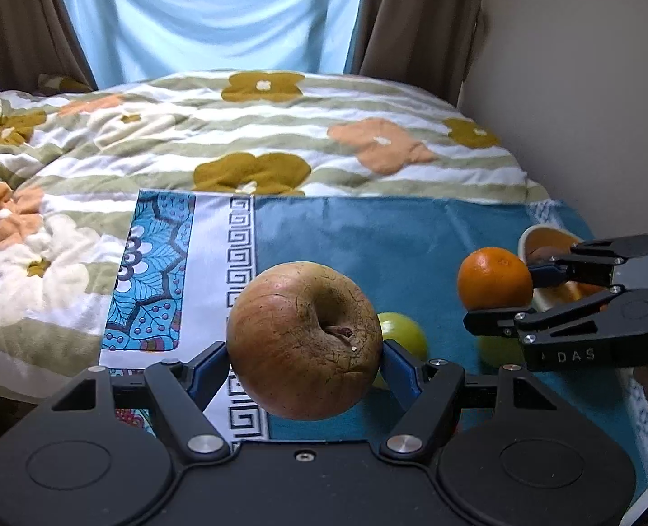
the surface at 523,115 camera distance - 1042 mm
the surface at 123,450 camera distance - 51 mm
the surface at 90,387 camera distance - 76 mm
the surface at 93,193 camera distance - 625 mm
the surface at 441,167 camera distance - 857 mm
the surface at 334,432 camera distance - 216 mm
